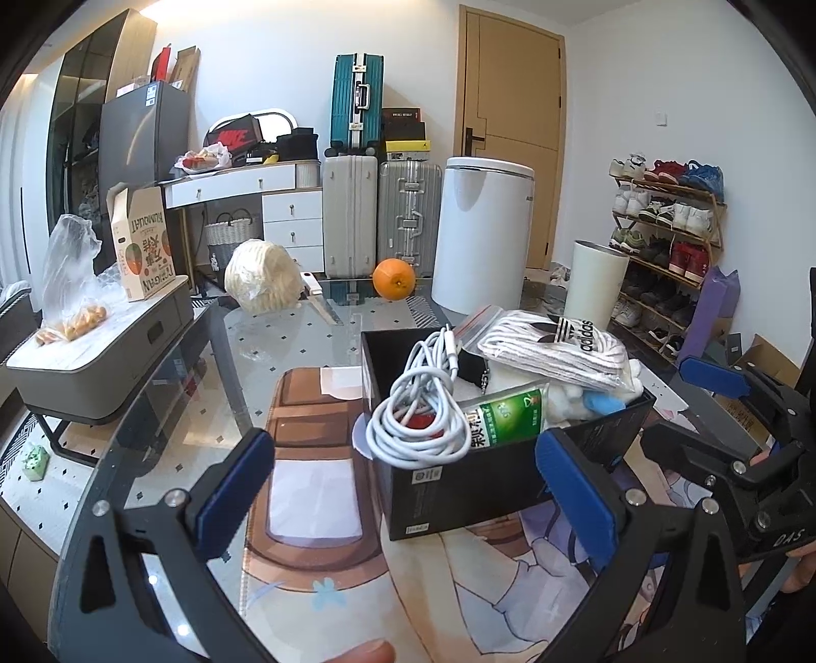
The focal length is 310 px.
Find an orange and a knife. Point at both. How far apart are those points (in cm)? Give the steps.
Orange: at (393, 279), depth ≈ 44.1 cm
Knife: at (321, 301), depth ≈ 45.6 cm
Difference in the image plane ≈ 11.4 cm
Depth difference = 45.6 - 44.1 = 1.5 cm
Straight-line distance = sqrt(difference in the image plane^2 + depth difference^2) = sqrt(11.4^2 + 1.5^2) = 11.5 cm
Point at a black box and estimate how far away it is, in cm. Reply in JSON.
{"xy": [485, 474], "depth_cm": 13.6}
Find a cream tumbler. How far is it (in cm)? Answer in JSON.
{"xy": [594, 283], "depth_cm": 35.3}
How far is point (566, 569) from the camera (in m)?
0.127
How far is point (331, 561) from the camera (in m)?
0.136
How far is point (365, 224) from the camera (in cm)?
163.7
